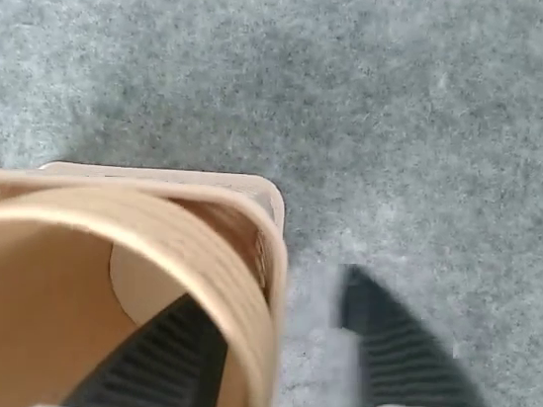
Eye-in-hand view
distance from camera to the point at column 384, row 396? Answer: about 0.083 m
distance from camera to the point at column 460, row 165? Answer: about 0.252 m
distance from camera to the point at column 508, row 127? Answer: about 0.249 m
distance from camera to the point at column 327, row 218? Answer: about 0.259 m
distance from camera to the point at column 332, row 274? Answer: about 0.261 m
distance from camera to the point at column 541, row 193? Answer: about 0.250 m
